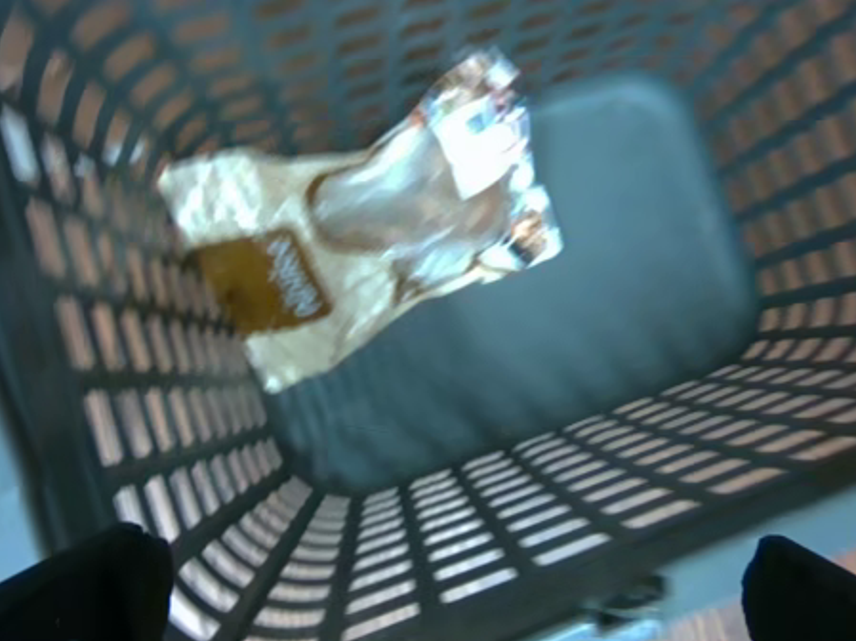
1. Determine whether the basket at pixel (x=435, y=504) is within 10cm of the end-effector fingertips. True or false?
false
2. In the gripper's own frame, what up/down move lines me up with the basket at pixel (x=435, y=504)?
down by 16.0cm
